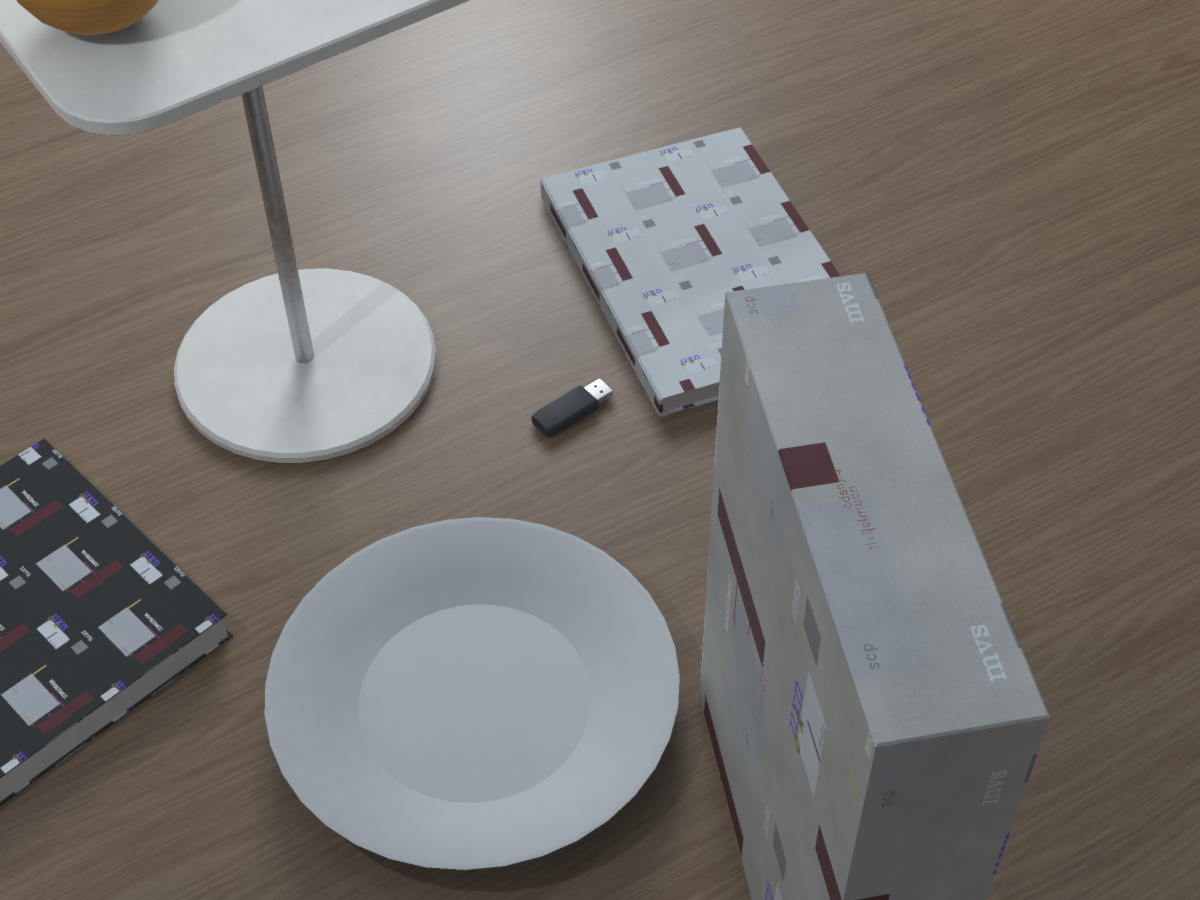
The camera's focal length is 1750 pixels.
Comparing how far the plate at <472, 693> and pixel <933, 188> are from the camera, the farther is pixel <933, 188>.
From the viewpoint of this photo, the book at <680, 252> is 104 centimeters away.
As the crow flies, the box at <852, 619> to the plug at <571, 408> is 44 centimeters.
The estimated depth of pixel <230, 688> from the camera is 86 centimeters.
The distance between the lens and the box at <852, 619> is 55 centimeters.
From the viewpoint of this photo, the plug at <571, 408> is 97 centimeters away.
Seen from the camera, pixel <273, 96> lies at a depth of 116 centimeters.
